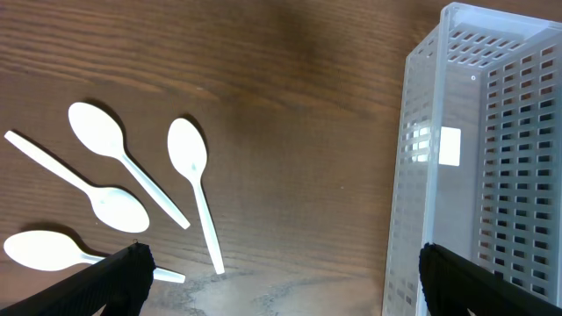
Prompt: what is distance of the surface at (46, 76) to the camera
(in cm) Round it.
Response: Roughly 30 cm

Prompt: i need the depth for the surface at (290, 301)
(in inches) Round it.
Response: Roughly 12 in

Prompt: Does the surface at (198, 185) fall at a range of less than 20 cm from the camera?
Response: No

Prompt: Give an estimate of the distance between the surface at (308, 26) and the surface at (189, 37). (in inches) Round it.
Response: Roughly 5 in

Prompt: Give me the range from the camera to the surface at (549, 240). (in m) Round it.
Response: Roughly 0.26 m

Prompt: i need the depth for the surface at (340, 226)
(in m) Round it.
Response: Roughly 0.32 m

